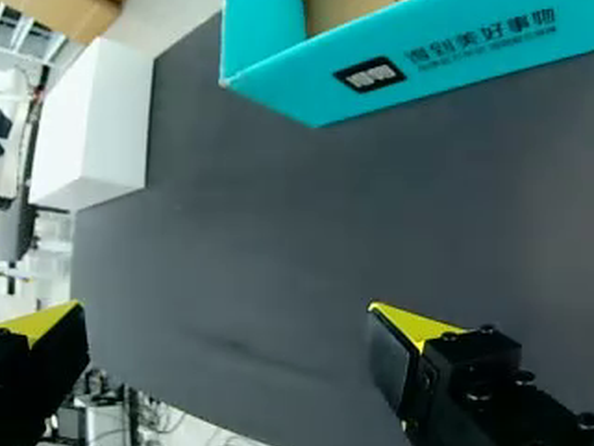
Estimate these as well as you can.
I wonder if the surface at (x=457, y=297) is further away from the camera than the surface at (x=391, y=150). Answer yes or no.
No.

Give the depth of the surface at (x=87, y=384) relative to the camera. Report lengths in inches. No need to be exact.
79 inches.

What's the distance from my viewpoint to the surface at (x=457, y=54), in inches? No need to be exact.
12 inches.

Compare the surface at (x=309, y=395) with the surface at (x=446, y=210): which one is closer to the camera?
The surface at (x=446, y=210).

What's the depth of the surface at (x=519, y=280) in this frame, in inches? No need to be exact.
13 inches.

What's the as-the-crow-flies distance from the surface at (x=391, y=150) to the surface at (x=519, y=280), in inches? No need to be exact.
8 inches.

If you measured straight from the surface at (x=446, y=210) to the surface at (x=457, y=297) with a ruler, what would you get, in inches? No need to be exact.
3 inches.

